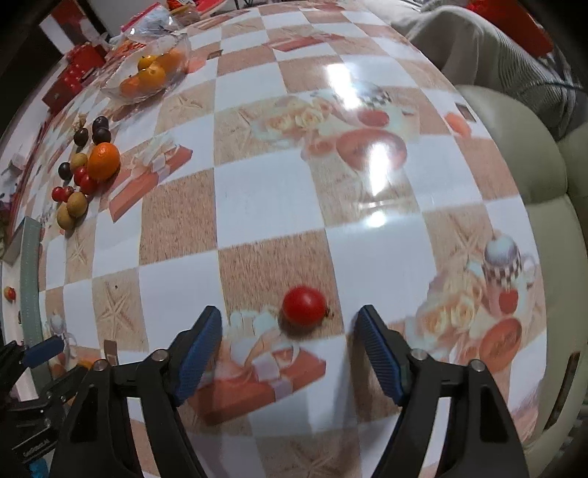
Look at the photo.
Query: 7 cm: is point (416, 346) farther than that from the camera? Format: JSON
Result: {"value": true}
Query: Is point (346, 107) in front of the red cherry tomato seen at (304, 306), as seen from the camera? Format: JSON
Result: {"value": false}
Query: Find the distance between point (395, 248) and the camera. (Unit: centimetres) Round it. Format: JSON
Result: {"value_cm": 13}
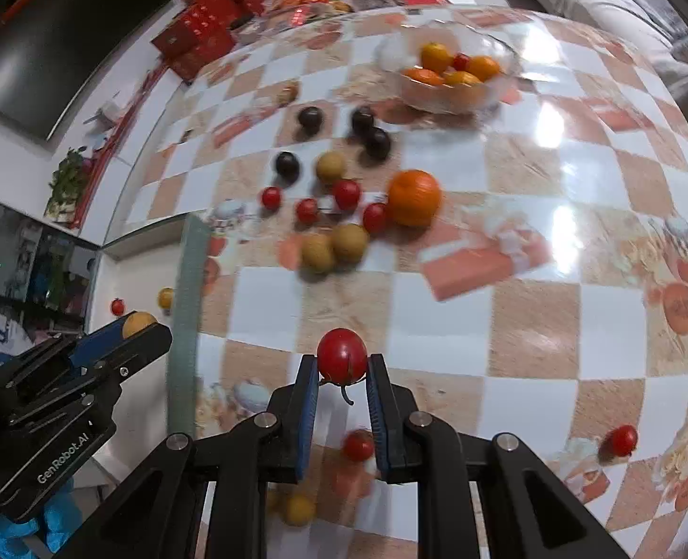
Query: 20 cm: is the red tomato seen at (342, 356) farther than that from the camera? Format: JSON
Result: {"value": false}
Query: Is the orange seen at (414, 197) in front of point (148, 389), as seen from the camera? Format: JSON
Result: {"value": true}
Query: Find the distance between the checkered table seen at (537, 328) and the camera. (Unit: centimetres) Round it. Format: JSON
Result: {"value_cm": 15}
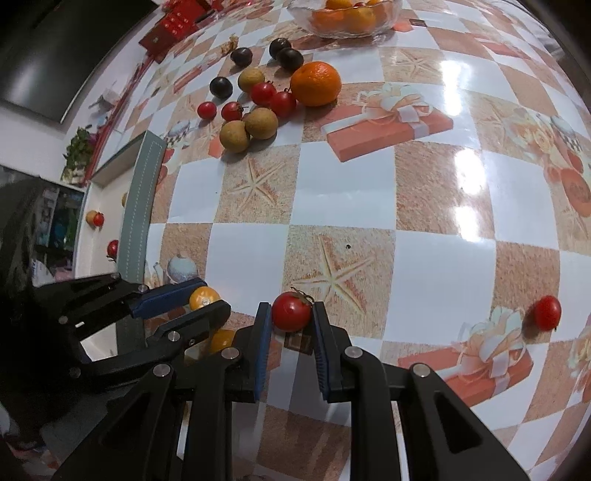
Query: 24 cm: is the red tomato seen at (291, 310) farther than that from the camera? Format: JSON
Result: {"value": false}
Query: Is point (267, 395) in front of point (110, 228), as seen from the camera? Format: JSON
Result: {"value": true}
Query: Find the distance between point (236, 316) and the camera. (Unit: centimetres) Round it. Format: JSON
Result: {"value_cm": 15}
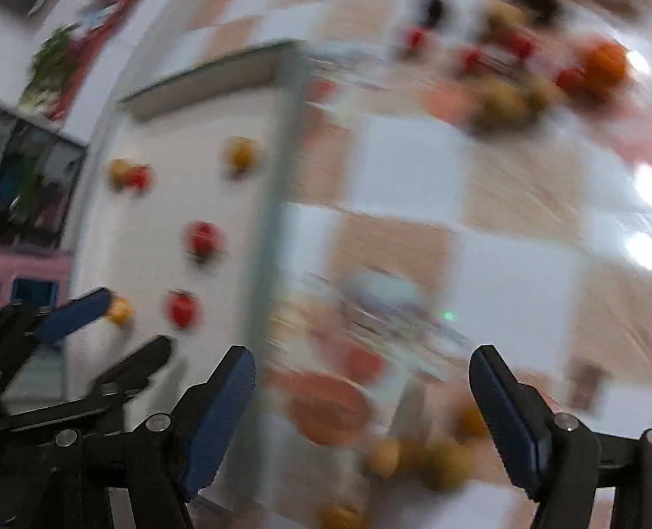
Query: 30 cm: is the checkered worktop seen at (541, 226) farther than that from the camera? Format: JSON
Result: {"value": false}
Query: Is point (241, 185) in front of point (442, 65), as seen from the camera? Format: JSON
Result: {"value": false}
Query: Find the distance between point (445, 183) and the camera. (Unit: centimetres) Round it. Format: JSON
Result: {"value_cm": 17}
